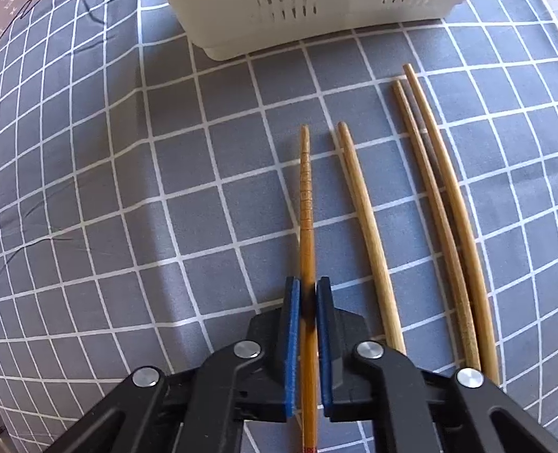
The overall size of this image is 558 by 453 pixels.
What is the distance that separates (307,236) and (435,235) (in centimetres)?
5.6

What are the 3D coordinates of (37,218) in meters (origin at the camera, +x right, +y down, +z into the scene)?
(-0.137, -0.002, 0.144)

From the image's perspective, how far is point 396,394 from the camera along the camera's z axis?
0.062 metres

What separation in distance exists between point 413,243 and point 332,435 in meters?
0.099

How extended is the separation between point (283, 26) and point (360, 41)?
0.039m

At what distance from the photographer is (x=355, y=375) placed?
74 millimetres

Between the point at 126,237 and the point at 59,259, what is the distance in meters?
0.048

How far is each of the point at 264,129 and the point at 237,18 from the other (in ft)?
0.162

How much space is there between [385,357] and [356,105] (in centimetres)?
10.3

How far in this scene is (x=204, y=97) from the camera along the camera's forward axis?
0.136m

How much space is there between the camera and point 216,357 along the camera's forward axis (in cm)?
7.8

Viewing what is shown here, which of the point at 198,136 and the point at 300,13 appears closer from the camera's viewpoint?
the point at 300,13

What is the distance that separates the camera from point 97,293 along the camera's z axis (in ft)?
0.459

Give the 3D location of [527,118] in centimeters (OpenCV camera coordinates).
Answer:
(12.8, -5.4, 12.2)

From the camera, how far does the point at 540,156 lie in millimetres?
122

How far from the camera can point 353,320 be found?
94 millimetres

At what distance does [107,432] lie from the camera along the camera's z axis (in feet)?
0.176

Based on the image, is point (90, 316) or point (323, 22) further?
point (90, 316)

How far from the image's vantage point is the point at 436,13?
12.1 cm

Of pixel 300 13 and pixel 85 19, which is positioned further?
pixel 85 19

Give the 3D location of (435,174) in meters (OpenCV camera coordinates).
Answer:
(0.068, -0.022, 0.127)
